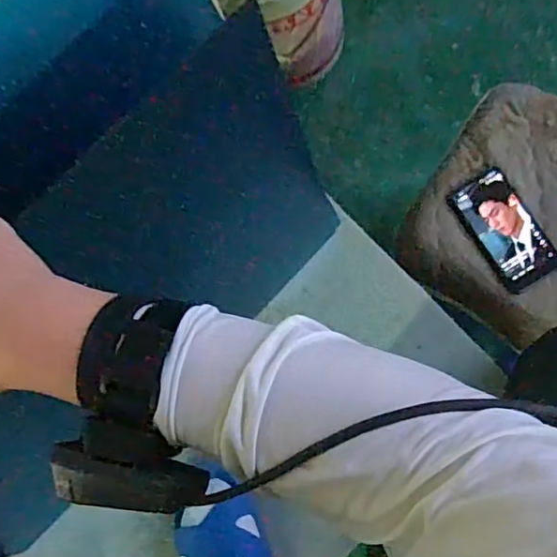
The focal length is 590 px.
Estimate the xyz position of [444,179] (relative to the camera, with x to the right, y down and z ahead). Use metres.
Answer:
(0.230, -0.135, 0.818)

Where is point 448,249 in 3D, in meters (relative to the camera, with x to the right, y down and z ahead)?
(0.234, -0.039, 0.800)

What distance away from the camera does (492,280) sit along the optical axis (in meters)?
0.774

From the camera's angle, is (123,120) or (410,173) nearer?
(123,120)

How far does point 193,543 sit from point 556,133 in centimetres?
72.2

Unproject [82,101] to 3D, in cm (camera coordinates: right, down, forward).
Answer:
(-14.4, -12.8, 50.1)

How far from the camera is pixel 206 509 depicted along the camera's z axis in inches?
26.41

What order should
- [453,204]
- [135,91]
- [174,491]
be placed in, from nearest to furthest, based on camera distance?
[174,491] < [135,91] < [453,204]

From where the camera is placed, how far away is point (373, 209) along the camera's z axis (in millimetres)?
827

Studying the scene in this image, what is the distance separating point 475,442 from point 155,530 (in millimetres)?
595

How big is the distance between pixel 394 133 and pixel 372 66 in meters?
0.102

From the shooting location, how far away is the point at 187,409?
0.271 meters

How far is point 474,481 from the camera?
0.687 feet

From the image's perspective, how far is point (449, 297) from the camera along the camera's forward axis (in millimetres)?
805

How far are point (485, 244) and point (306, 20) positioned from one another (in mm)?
643

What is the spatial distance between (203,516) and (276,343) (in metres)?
0.475

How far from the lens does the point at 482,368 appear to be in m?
0.672

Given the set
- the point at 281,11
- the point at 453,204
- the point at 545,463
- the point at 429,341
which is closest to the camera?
the point at 545,463

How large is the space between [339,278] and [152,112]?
310 mm

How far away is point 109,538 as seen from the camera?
728 millimetres

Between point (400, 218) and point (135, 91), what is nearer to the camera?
point (135, 91)

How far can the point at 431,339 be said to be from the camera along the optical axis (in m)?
0.707
